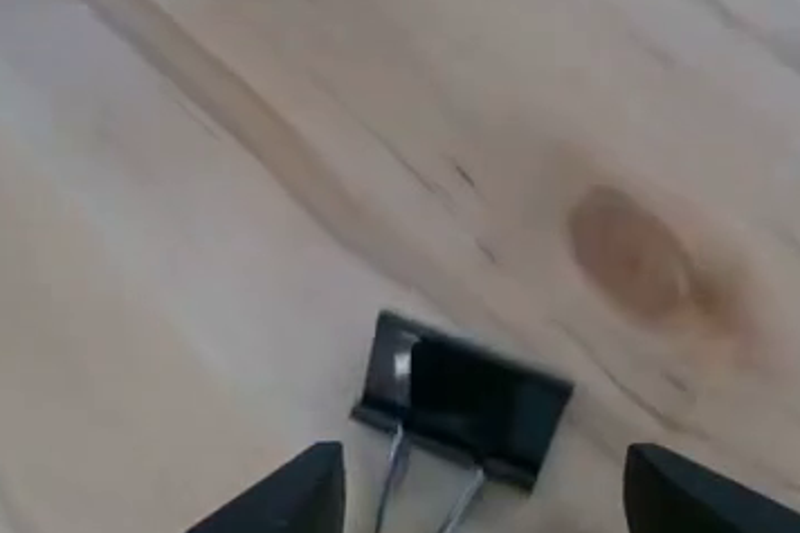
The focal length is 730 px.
Report the black binder clip seen at (464, 403)'s offset above or below the gripper's aim line in the tool frame. Measure in cm. Answer in JSON. Positive means down. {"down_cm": -0.5}
Camera-to-black binder clip seen at (464, 403) range? Measure in cm. Answer in JSON. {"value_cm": 12.0}
